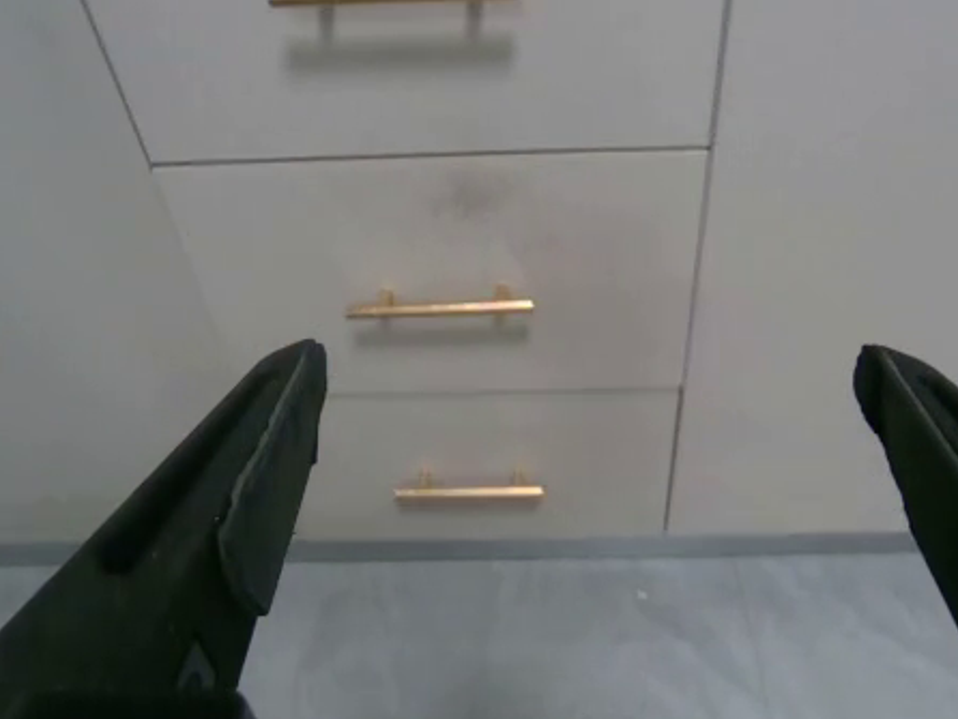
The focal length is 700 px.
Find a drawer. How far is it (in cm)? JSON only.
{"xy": [570, 71], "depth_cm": 46.1}
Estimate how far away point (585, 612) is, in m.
0.76
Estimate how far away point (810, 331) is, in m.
0.61
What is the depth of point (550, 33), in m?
0.45
